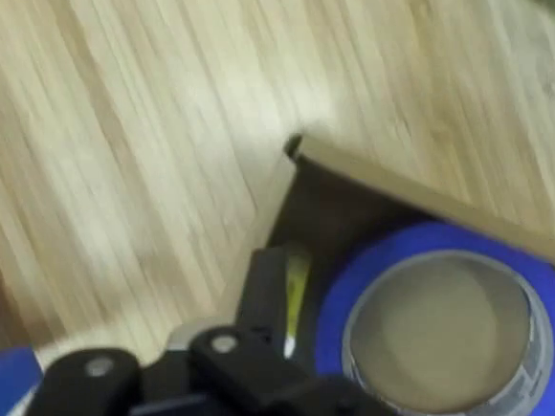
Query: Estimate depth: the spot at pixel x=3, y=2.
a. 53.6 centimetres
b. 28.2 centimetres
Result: b
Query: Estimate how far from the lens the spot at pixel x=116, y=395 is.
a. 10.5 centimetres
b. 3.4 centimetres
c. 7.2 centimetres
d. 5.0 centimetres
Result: a
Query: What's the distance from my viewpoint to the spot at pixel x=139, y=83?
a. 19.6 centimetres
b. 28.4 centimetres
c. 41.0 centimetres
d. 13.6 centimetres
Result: b
